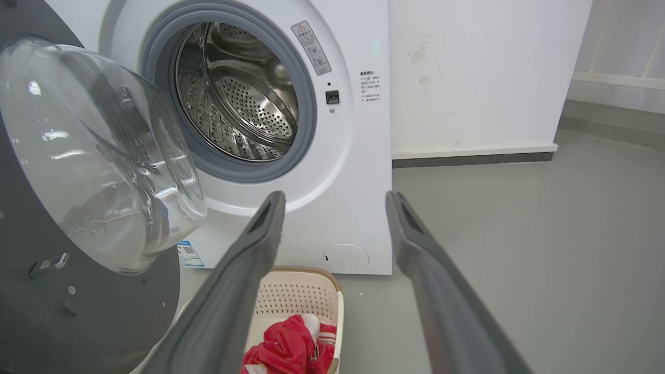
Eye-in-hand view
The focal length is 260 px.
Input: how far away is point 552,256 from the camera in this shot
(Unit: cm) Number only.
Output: 67.1
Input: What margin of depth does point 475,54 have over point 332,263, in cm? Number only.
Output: 20.4
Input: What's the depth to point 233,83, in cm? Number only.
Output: 83.3
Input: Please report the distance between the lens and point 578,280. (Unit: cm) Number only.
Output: 60.1
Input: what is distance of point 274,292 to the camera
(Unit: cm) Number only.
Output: 60.4
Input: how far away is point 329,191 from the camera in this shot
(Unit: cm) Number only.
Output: 53.3
